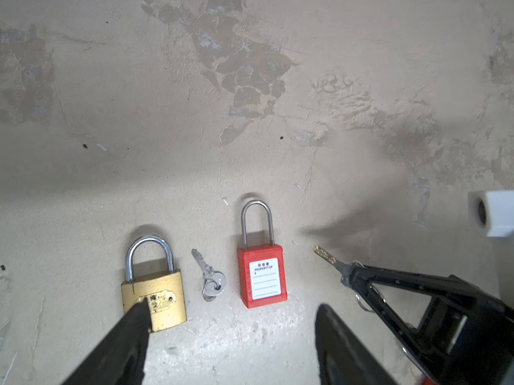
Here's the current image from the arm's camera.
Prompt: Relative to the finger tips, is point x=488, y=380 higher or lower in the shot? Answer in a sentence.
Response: Point x=488, y=380 is lower in the shot.

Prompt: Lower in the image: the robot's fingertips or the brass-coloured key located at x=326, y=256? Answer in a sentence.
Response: The robot's fingertips are lower in the image.

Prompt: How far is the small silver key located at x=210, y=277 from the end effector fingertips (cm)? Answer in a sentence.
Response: It's 14.3 cm.

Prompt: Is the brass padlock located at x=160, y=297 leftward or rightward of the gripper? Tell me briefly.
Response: Looks like left.

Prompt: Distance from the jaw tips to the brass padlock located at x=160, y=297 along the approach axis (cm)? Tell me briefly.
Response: 8.1 cm more.

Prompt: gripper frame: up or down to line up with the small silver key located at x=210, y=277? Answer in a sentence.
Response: In the gripper's frame, pointing straight at the small silver key located at x=210, y=277 requires the gripper to move down.

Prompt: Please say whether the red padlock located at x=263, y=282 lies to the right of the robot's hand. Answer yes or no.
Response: yes

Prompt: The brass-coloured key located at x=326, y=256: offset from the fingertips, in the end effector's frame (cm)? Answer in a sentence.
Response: Shift 9.3 cm to the right, 8.6 cm down and 12.1 cm forward.

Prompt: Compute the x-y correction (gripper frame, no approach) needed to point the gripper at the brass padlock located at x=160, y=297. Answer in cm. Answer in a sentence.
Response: Aligning the claw with the brass padlock located at x=160, y=297 in the gripper's own frame takes 5.7 cm to the left and 8.6 cm down.

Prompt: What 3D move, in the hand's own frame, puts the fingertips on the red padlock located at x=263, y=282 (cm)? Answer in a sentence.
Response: In the end effector's own frame, reaching the red padlock located at x=263, y=282 takes a move of 2.9 cm to the right, 9.1 cm down and 9.9 cm forward.

